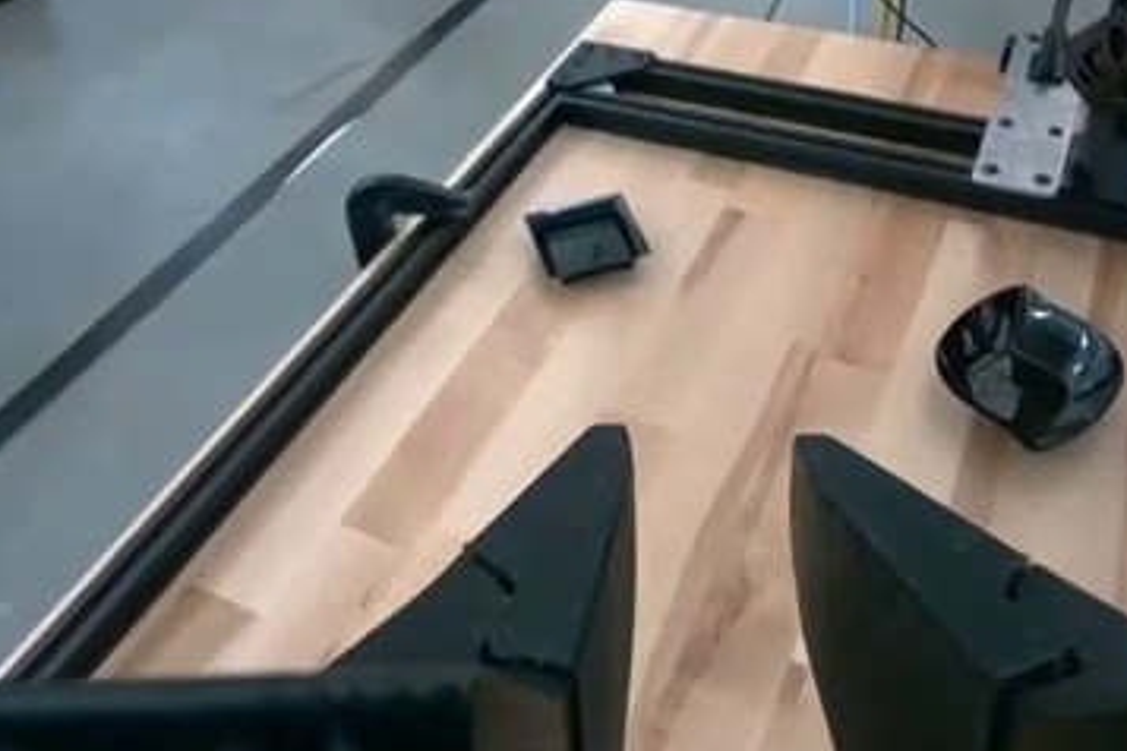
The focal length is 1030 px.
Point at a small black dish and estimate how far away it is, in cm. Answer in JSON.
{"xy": [1030, 364], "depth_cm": 49.8}
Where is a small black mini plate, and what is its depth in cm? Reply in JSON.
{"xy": [588, 235], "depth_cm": 61.5}
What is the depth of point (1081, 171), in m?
0.601
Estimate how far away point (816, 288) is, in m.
0.586
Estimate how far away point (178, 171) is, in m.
2.253
